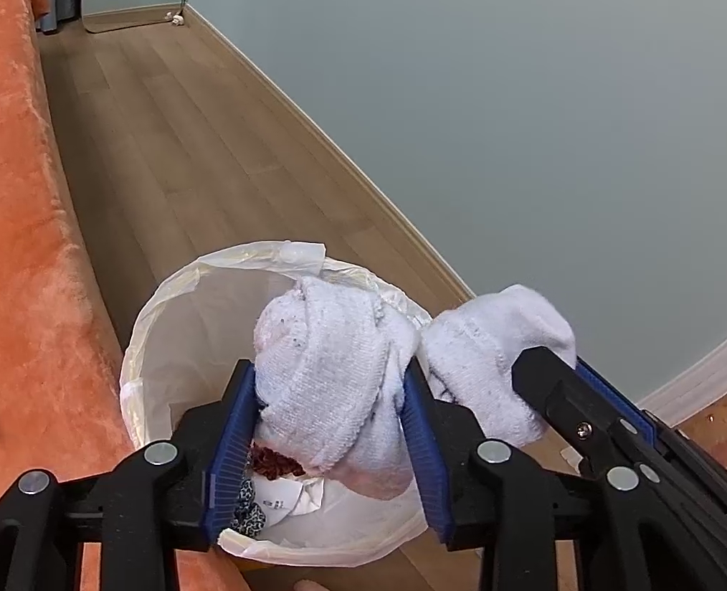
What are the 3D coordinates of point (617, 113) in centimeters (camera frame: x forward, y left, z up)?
(62.9, -45.1, 30.1)

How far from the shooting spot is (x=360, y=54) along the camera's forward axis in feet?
3.289

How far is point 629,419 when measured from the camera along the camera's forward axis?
12.5cm

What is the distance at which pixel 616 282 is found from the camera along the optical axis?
0.759 meters

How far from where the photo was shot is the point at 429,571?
0.711m

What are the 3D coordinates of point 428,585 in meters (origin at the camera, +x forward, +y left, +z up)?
(0.695, -0.132, -0.548)

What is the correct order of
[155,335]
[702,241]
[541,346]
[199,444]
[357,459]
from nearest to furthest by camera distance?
[199,444]
[357,459]
[541,346]
[155,335]
[702,241]

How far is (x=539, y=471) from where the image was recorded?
7.4 cm

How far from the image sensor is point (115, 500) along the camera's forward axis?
0.197 feet

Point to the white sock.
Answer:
(324, 369)

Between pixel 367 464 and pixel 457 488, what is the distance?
44 millimetres

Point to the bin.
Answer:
(180, 319)

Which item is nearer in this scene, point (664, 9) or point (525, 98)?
point (664, 9)

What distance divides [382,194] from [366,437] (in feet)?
3.557

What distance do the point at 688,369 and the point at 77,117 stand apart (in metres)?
1.686

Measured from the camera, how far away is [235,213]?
3.441 feet

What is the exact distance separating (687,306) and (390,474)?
0.803m

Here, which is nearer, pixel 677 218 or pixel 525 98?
pixel 677 218

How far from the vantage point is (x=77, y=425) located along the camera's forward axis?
0.253 metres
